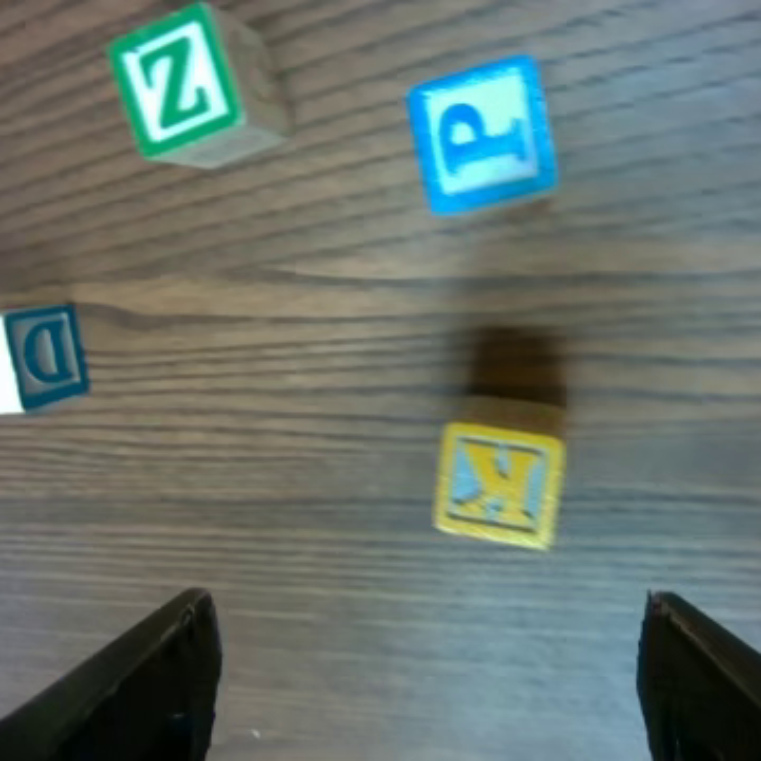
Relative to the gripper, the blue-letter block at (476, 108) is on the right.
The forward offset of the blue-letter block at (476, 108) from the gripper's fingertips along the gripper's pointing direction is 9 centimeters.
In the gripper frame, the vertical correction needed to align with the blue-letter block at (476, 108) is 6 centimeters up.
